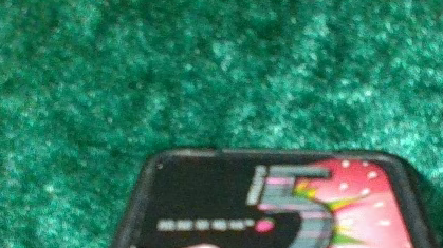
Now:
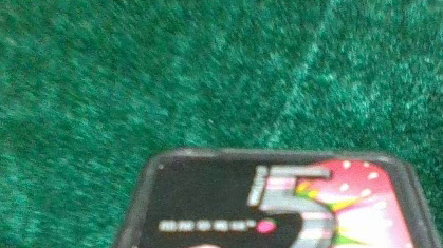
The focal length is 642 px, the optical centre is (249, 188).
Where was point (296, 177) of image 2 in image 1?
moved
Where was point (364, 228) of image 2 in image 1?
moved
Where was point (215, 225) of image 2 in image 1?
moved
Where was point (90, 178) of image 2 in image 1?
out of view
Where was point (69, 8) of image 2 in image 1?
out of view
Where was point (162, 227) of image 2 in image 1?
moved
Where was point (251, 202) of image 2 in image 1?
moved
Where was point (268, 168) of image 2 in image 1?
moved
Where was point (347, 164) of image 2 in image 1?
moved
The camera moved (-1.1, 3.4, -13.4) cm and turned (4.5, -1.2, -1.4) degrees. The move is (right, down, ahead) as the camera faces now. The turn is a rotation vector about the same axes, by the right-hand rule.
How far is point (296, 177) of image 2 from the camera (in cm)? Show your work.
Match in image 1: it moved, so can't triangulate
Depth by eye: about 9.1 cm
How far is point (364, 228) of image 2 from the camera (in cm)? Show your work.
Match in image 1: it moved, so can't triangulate
Depth by eye: about 8.2 cm
